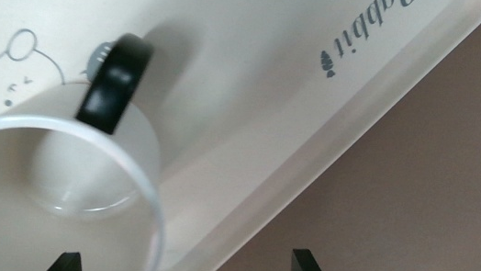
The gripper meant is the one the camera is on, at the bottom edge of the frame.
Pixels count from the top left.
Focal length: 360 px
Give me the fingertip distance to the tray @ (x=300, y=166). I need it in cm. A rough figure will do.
The fingertips are 10 cm from the tray @ (x=300, y=166).

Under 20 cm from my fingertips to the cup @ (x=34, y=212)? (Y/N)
Y

